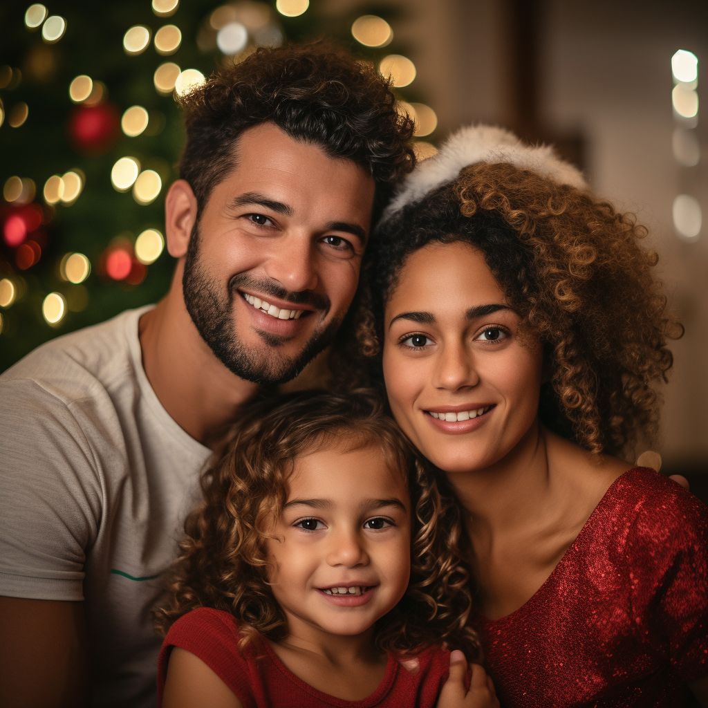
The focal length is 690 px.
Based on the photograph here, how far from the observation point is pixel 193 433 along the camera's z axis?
1.91 metres

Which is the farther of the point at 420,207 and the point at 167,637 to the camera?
the point at 420,207

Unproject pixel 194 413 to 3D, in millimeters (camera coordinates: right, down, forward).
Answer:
(-445, 165, 1916)

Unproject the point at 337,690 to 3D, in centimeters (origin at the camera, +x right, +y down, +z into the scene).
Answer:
(-4, 73, 149)

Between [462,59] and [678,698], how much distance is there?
4.53m

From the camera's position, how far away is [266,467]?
1.59m

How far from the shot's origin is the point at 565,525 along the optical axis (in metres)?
1.67

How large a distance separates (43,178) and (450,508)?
2163mm

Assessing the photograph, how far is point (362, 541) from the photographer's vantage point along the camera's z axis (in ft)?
4.93

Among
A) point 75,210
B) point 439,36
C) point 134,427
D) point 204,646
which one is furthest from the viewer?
point 439,36

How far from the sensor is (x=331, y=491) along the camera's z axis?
1513 mm

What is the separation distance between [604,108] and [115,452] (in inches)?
215

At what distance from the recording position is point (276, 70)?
6.06 ft

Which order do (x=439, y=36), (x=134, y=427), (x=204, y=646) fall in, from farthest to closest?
1. (x=439, y=36)
2. (x=134, y=427)
3. (x=204, y=646)

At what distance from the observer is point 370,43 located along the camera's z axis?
9.34 ft

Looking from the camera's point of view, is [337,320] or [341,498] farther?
[337,320]

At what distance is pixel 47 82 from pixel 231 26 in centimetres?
77

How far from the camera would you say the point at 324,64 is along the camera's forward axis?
1.90m

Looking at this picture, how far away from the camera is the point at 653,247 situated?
2.09 m

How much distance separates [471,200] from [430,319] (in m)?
0.31

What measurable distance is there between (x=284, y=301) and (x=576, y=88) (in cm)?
499

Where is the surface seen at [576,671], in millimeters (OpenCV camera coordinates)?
(503, 718, 1551)

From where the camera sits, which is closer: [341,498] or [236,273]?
[341,498]
